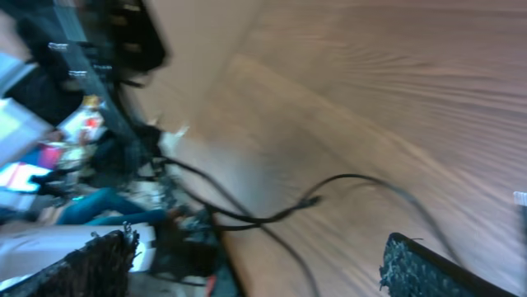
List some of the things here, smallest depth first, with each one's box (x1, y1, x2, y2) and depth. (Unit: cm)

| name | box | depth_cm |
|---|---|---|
| black cable | [166, 158, 321, 297] | 44.1 |
| black cable | [178, 182, 321, 227] | 46.6 |

